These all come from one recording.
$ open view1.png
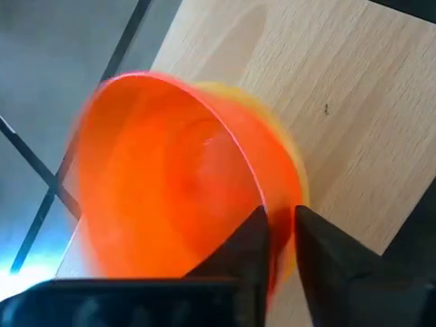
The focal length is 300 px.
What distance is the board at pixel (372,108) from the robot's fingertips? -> ~0.087 m
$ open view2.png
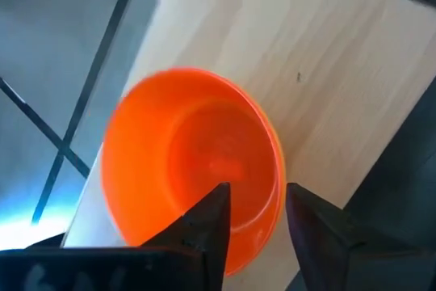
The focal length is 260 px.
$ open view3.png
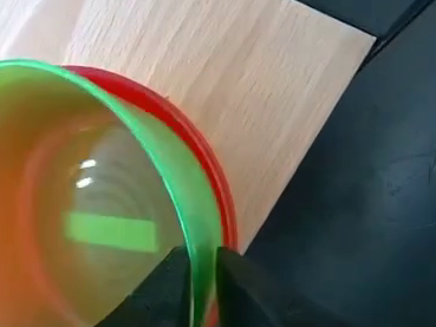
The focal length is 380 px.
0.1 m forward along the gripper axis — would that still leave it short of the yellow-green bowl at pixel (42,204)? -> No
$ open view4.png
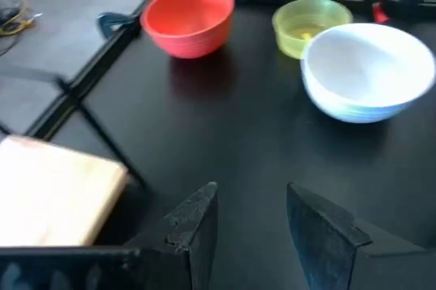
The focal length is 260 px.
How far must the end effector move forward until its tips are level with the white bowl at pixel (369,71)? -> ~0.290 m
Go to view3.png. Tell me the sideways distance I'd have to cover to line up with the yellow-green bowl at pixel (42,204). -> Left: 0.066 m
